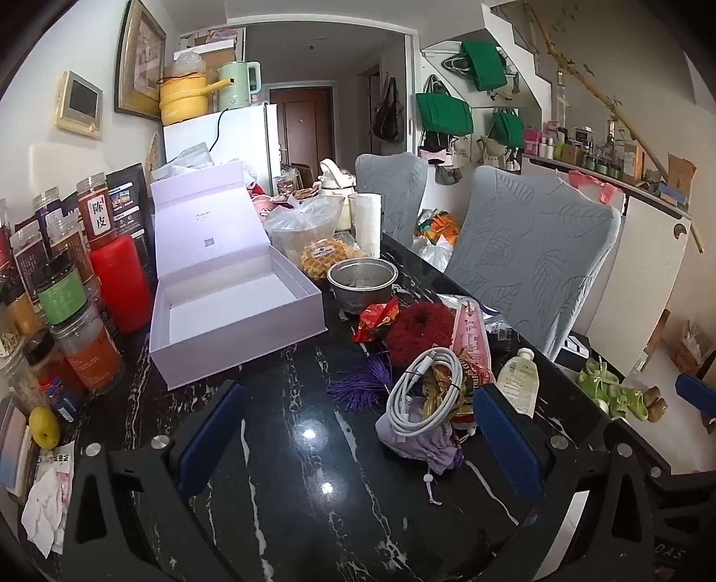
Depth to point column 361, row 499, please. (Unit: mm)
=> Its depth is about 173 mm.
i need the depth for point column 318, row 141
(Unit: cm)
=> Depth: 350.0 cm.
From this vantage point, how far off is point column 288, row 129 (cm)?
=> Roughly 327.2 cm from the viewpoint.
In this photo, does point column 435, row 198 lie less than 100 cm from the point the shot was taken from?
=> no
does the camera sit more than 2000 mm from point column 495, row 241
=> no
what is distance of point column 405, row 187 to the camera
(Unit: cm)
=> I'd say 75.8 cm.
